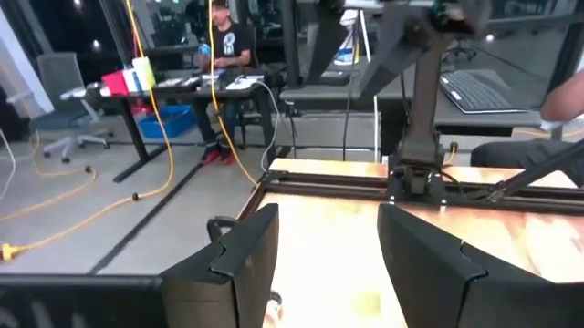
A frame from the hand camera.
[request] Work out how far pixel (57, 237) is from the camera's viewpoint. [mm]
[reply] That's 2093 mm.
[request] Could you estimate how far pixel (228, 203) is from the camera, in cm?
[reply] About 225.6 cm from the camera.
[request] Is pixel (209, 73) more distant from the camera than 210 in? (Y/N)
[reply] N
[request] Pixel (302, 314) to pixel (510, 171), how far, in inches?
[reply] 24.6 in or so.
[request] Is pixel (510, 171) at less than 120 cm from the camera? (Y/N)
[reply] Y
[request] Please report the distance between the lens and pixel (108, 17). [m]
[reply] About 3.408 m.
